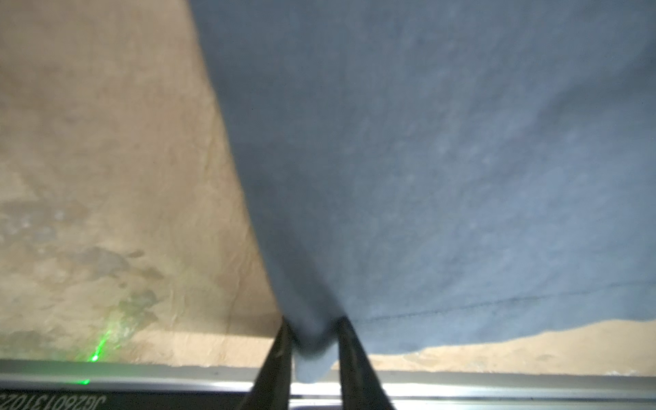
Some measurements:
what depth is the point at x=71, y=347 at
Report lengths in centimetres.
Roughly 9.0 centimetres.

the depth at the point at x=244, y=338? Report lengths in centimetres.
That's 9.3 centimetres.

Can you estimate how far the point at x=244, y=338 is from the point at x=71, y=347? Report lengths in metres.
Just about 0.067 metres.

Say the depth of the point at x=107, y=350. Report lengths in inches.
Roughly 3.6 inches from the viewpoint.

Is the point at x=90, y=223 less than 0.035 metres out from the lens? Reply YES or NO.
NO.

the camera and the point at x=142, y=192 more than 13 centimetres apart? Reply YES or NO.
NO.

